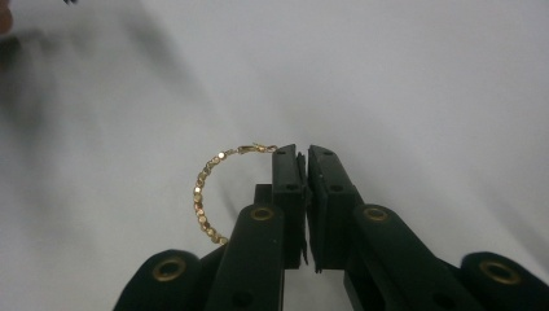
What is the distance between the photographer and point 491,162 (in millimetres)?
151

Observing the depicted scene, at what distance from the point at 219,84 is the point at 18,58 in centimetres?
13.7

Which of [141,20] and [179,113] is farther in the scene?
[141,20]

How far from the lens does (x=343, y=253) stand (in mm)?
81

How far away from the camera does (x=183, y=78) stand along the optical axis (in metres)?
0.177

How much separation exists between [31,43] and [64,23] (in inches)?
0.98

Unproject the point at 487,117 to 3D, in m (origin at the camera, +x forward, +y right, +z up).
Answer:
(0.164, 0.126, 0.023)

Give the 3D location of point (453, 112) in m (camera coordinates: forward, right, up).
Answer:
(0.166, 0.107, 0.026)

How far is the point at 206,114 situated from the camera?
165mm

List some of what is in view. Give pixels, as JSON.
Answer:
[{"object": "chain", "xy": [200, 195]}]

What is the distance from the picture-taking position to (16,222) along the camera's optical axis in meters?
0.137

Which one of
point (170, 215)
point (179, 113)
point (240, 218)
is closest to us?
point (240, 218)

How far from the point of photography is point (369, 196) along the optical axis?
0.143 metres

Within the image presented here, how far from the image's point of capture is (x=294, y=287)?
0.125 m

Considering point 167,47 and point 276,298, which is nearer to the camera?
point 276,298

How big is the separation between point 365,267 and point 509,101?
0.167 metres

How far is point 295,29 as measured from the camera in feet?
0.649

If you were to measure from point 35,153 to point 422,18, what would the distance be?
26.4 cm
